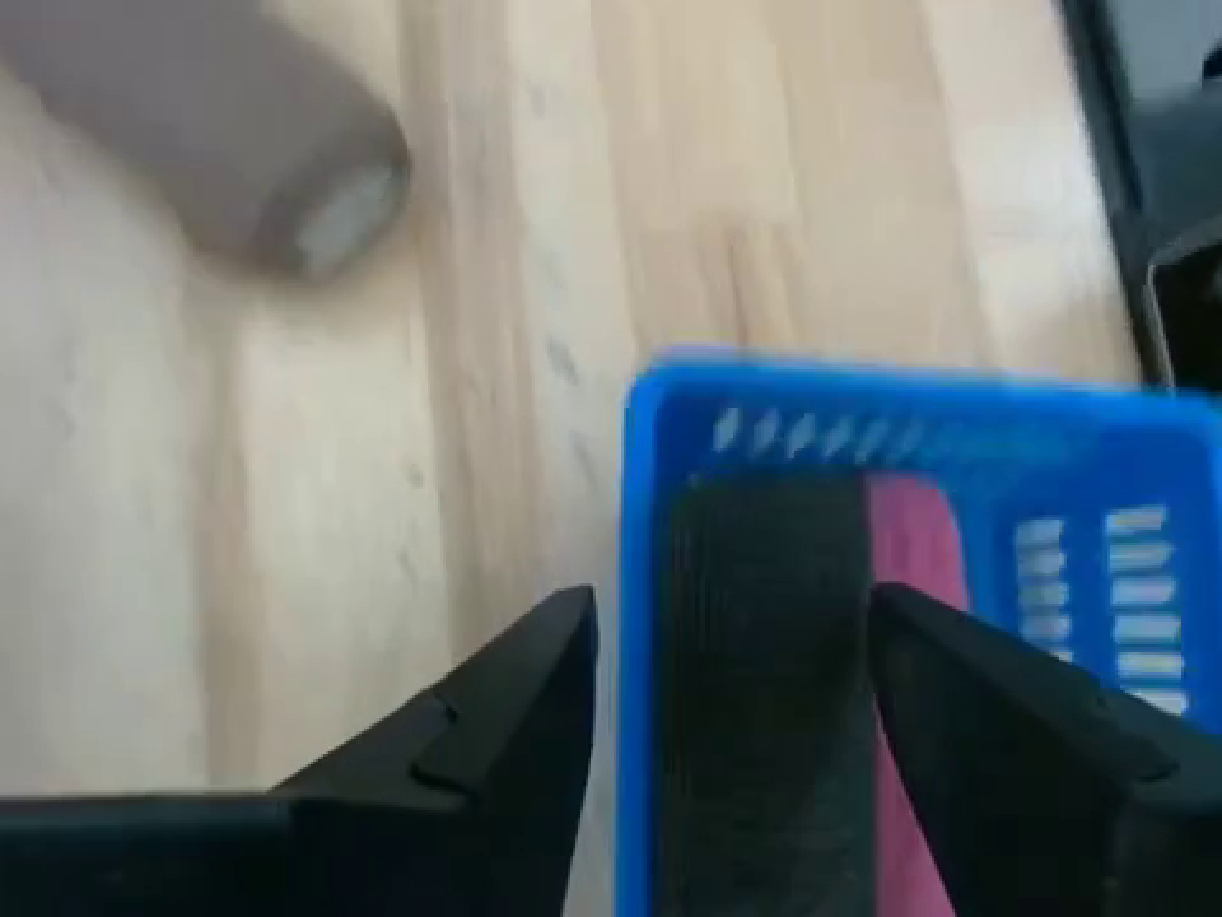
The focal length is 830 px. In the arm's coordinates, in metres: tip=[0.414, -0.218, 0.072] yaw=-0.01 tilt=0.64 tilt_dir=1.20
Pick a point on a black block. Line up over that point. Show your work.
Black block: pixel (759, 689)
Spot straight below the gripper: (708, 617)
Gap right in the image ≈ 0.007 m
Gap up in the image ≈ -0.010 m
Image right, in the arm's axes = (cos(yaw), sin(yaw)) = (cos(-0.01), sin(-0.01)) = (1.000, -0.010)
Image up, in the arm's axes = (-sin(yaw), cos(yaw)) = (0.010, 1.000)
Move = gap right × image right + gap up × image up = 0.007 × (1.000, -0.010) + (-0.010) × (0.010, 1.000) = (0.007, -0.010) m
Target = tip + move = (0.414, -0.218) + (0.007, -0.010) = (0.421, -0.228) m
Distance to move = √(0.007² + (-0.010)²) = 0.012 m
Lined up before the move (within 0.02 m)? 0.012 < 0.02, so yes
